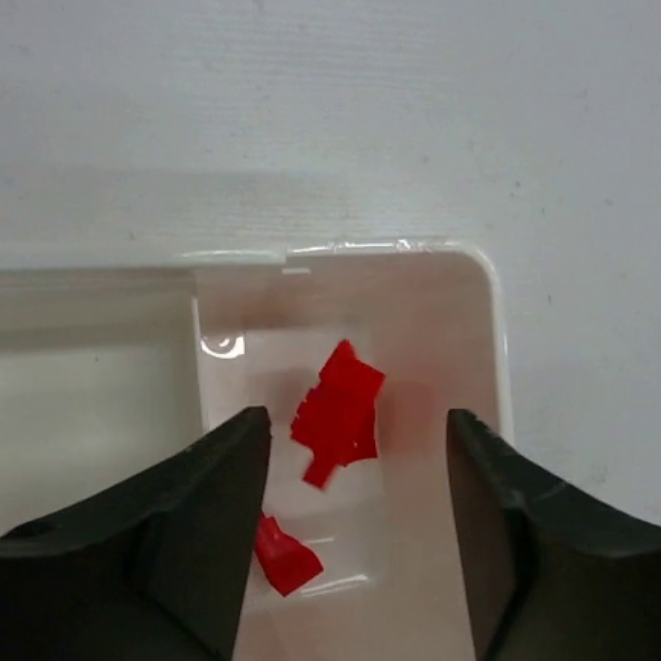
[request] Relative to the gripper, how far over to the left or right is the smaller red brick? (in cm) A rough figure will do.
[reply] 3 cm to the left
